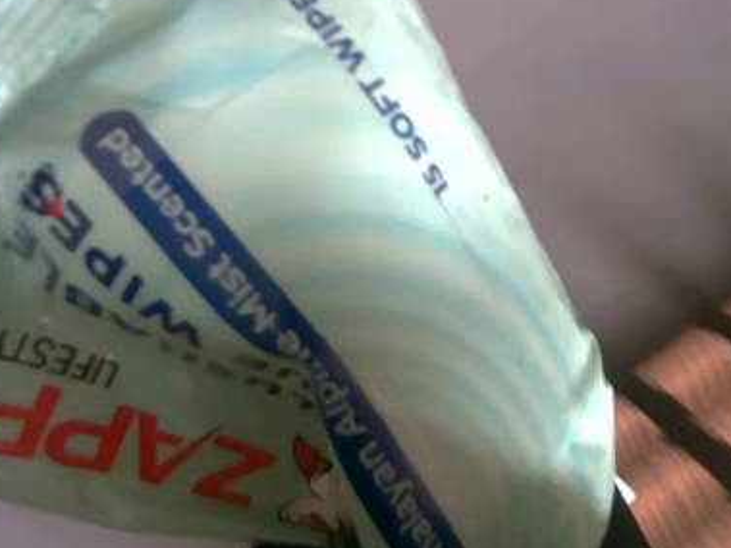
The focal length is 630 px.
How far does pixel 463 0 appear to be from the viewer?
0.484 ft

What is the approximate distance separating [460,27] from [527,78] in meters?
0.023

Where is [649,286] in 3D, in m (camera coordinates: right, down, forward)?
(0.089, 0.004, 0.189)

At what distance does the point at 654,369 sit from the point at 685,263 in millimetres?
37

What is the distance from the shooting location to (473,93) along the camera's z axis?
0.156m

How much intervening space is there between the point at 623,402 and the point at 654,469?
0.079ft

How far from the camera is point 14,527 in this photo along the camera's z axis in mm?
165

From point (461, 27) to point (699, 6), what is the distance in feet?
0.233

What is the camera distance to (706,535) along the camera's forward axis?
140 mm

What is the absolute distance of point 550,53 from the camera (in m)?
0.157

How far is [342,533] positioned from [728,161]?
0.172 m

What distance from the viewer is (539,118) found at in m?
0.163

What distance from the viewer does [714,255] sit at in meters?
0.191

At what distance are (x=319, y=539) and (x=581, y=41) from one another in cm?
14.1

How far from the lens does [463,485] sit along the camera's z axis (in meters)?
0.069

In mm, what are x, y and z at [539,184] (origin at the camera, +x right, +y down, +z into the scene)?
(48, -25, 170)

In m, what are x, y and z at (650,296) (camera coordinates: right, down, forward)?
(0.090, 0.007, 0.189)

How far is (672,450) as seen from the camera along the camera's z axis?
0.158 metres
